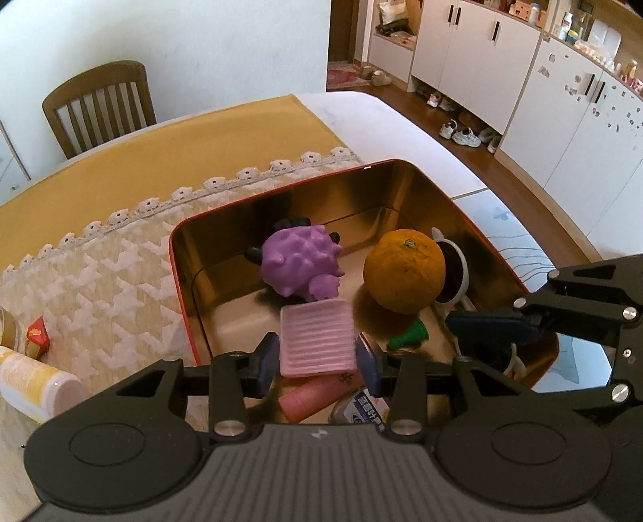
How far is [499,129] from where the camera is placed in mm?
1531

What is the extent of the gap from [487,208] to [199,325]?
0.979 feet

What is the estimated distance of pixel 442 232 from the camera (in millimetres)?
205

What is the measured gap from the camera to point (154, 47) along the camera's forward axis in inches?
26.34

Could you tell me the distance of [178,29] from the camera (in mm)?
658

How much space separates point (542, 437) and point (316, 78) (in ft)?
4.231

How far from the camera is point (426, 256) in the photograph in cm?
16.6

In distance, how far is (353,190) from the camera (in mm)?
217

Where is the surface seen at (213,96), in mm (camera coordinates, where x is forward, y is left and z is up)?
(929, 383, 627)

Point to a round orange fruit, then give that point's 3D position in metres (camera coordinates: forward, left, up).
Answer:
[404,271], at (0.164, -0.048, -0.002)

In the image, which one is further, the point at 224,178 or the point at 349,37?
the point at 349,37

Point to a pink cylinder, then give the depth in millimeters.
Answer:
[311,398], 152 millimeters

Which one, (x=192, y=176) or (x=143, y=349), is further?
(x=192, y=176)

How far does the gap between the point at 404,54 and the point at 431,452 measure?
8.923ft

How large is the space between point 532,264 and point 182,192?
355mm

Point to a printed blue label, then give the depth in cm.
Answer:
[362, 409], 14.7 cm

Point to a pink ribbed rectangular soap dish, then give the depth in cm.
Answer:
[317, 339], 15.8 cm

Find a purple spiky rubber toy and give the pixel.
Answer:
(299, 262)

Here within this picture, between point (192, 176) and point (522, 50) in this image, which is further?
point (522, 50)

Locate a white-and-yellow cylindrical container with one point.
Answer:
(35, 385)

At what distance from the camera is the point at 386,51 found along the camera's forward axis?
6.925 feet

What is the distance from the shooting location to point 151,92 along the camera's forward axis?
79.1cm

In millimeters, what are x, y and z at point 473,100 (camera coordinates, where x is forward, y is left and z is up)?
(1606, -1052, 1134)
